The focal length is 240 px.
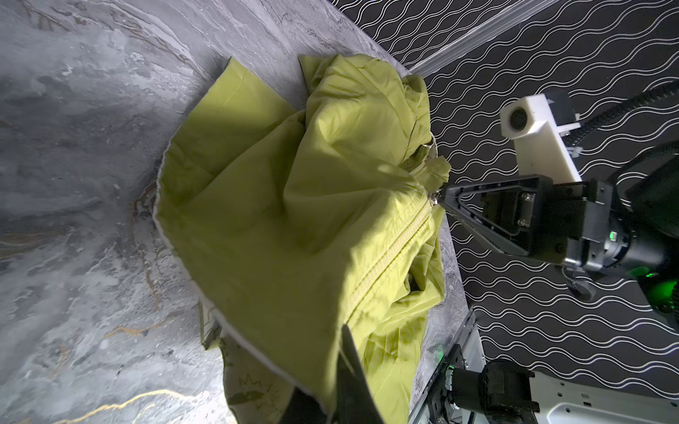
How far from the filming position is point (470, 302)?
70.7cm

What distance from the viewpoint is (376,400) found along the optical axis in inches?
11.14

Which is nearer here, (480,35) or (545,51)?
(545,51)

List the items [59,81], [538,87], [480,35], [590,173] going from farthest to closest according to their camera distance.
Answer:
[480,35], [538,87], [590,173], [59,81]

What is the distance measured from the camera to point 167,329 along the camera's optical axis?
178 millimetres

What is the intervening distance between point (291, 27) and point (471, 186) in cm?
33.4

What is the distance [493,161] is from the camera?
0.675 m

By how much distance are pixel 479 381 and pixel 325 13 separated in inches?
27.44

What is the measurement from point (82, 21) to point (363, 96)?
0.266 meters

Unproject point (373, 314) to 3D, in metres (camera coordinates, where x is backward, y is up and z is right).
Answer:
(-0.135, -0.061, 0.023)

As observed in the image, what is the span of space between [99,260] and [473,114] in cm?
84.3

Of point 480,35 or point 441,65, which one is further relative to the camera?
point 441,65

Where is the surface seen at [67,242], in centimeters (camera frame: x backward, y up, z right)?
(-15.1, -2.6, -17.0)

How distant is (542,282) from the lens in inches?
23.62

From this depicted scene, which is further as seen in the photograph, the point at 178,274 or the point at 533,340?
the point at 533,340

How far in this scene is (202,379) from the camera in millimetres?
188

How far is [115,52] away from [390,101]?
36.5 centimetres

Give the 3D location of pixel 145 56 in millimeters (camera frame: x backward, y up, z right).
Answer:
(-206, 117, -164)

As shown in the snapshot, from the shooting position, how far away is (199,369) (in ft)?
0.615

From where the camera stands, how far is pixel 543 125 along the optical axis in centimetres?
20.9

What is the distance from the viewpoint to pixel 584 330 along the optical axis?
550 millimetres

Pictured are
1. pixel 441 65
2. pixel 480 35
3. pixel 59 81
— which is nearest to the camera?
pixel 59 81

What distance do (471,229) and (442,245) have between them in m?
0.475
